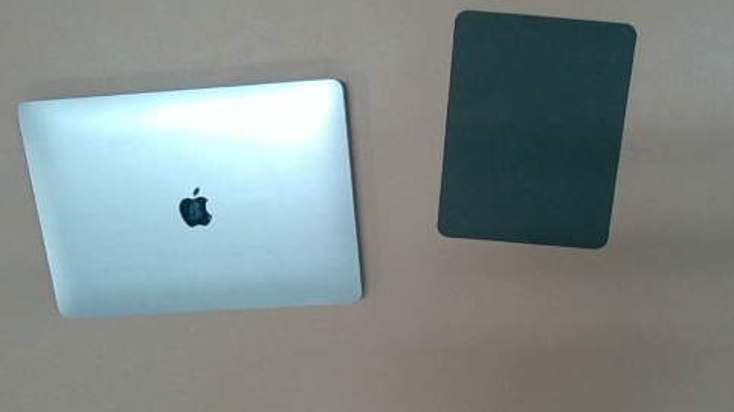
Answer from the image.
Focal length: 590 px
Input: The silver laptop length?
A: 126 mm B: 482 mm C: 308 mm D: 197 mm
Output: C
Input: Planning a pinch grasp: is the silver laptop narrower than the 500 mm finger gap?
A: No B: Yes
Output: B
